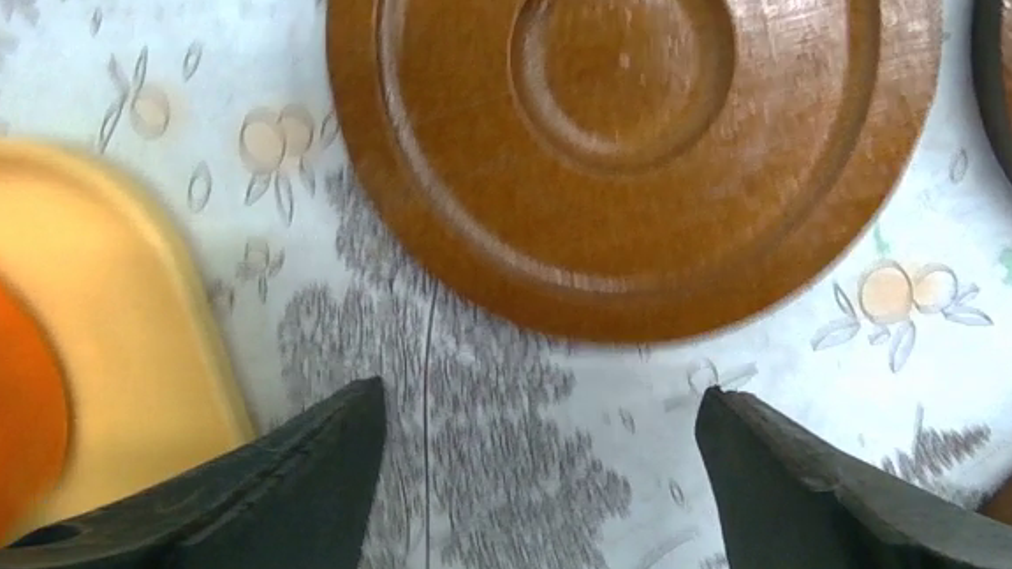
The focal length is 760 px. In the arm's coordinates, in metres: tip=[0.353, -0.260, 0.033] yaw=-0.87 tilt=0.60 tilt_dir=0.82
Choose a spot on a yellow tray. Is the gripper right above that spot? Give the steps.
Yellow tray: at (80, 243)
Where the gripper would land: (555, 375)
Error right in the image ≈ -0.102 m
Error up in the image ≈ 0.030 m
Image right, in the arm's axes = (cos(yaw), sin(yaw)) = (cos(-0.87), sin(-0.87)) = (0.645, -0.764)
Image up, in the arm's axes = (-sin(yaw), cos(yaw)) = (0.764, 0.645)
Move = error right * image right + error up * image up = -0.102 * (0.645, -0.764) + 0.030 * (0.764, 0.645) = (-0.043, 0.097) m
Target = tip + move = (0.353, -0.260) + (-0.043, 0.097) = (0.310, -0.163) m
Distance to move = sqrt((-0.043)^2 + 0.097^2) = 0.106 m
Lined up (within 0.02 m)? 0.106 >= 0.02, so no
